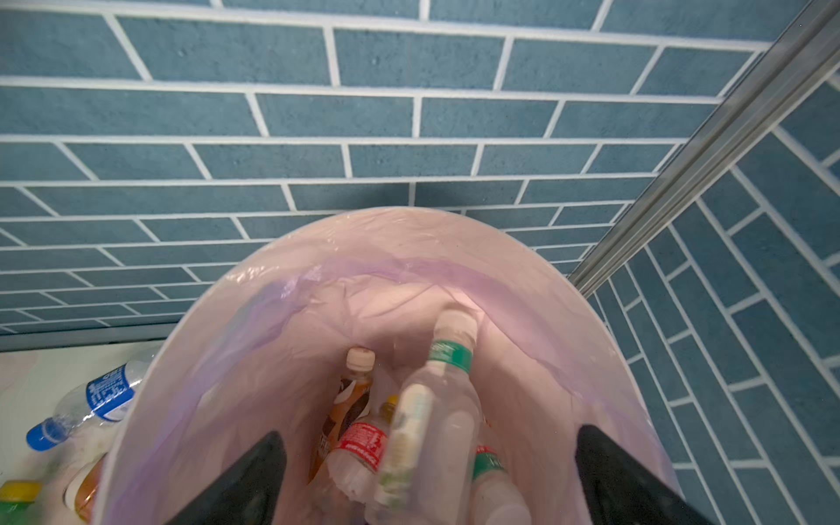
### Relative to my gripper, is the lilac liner at column 318, row 291 on the left or the right?
Left

### What is the projected distance from the fingertips to the lilac liner at column 318, row 291 along the approach direction?
14.6cm

